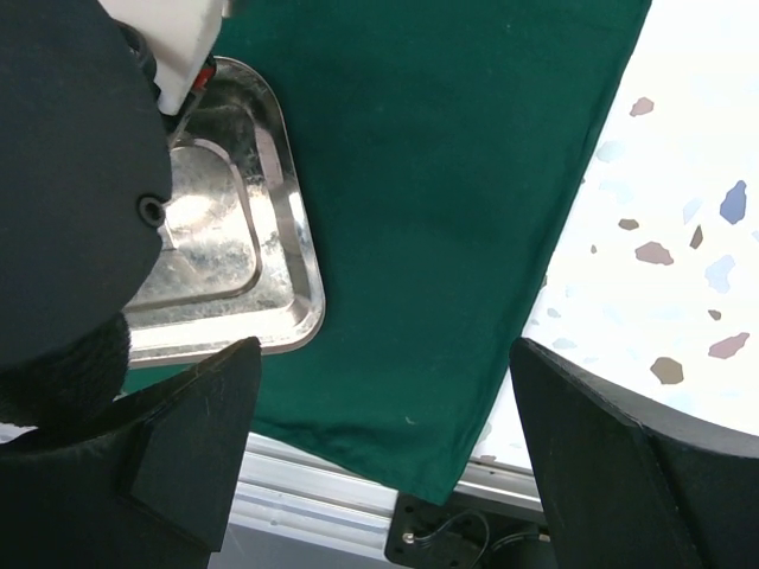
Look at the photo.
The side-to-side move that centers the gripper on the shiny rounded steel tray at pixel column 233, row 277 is 9.3 cm to the left.
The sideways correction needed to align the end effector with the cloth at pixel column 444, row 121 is 2.9 cm to the right.
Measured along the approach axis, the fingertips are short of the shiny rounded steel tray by 10.4 cm.
